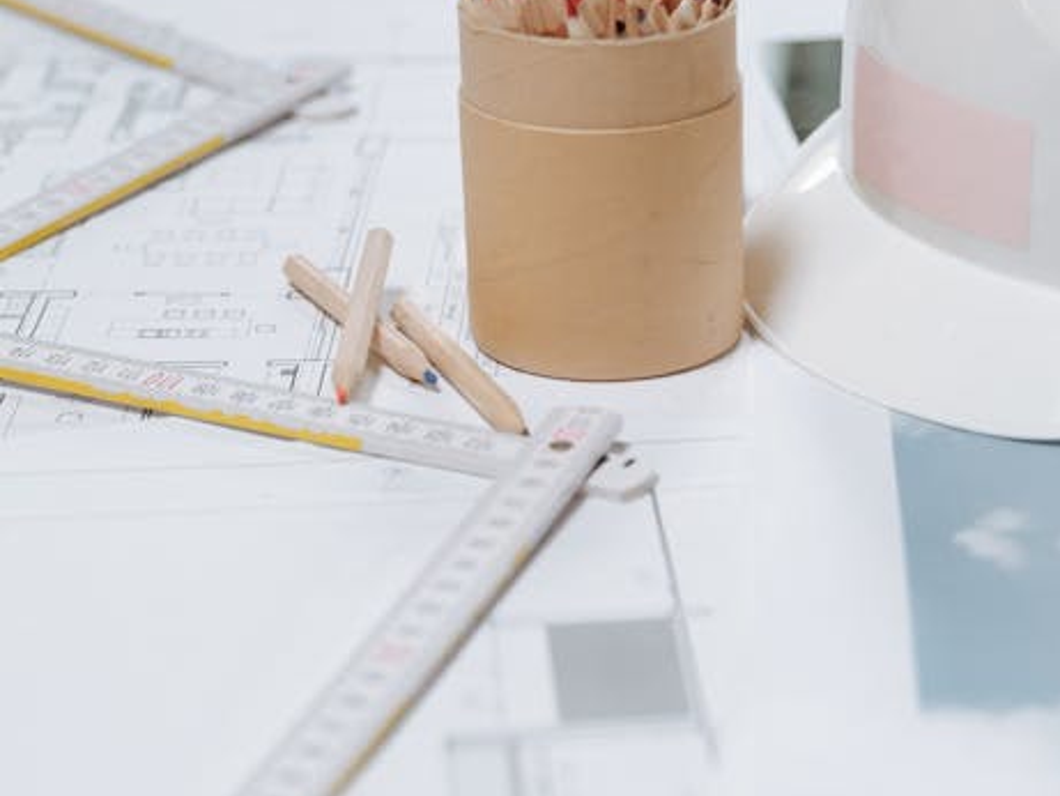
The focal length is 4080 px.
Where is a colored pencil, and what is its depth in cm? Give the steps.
Position in the image: (359, 314)
Edge pixels: (341, 403), (382, 228)
Size in pixels = sqrt((382 - 341)**2 + (403 - 228)**2) = 180 px
True size ~ 4.9 cm
Depth = focal length * true size / size in pixels = 4080 * 4.9 / 180 = 111.1 cm
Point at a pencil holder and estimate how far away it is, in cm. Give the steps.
Position in the image: (603, 199)
Edge pixels: (589, 42), (617, 378)
Size in pixels = sqrt((617 - 589)**2 + (378 - 42)**2) = 337 px
True size ~ 8.8 cm
Depth = focal length * true size / size in pixels = 4080 * 8.8 / 337 = 106.5 cm
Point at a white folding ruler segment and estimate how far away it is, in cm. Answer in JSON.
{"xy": [401, 652], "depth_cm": 96.3}
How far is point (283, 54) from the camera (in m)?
1.299
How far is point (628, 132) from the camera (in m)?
1.052
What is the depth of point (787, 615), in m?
0.988
